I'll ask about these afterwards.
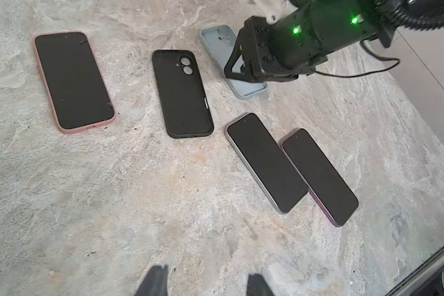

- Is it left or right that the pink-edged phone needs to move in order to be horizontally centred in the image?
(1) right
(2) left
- 1
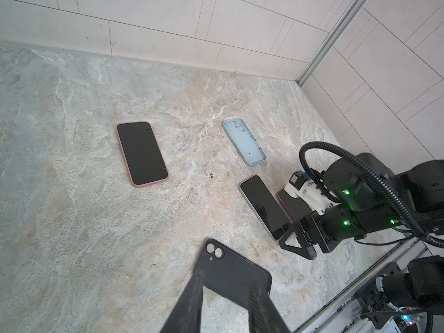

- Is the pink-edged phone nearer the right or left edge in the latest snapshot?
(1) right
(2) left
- 2
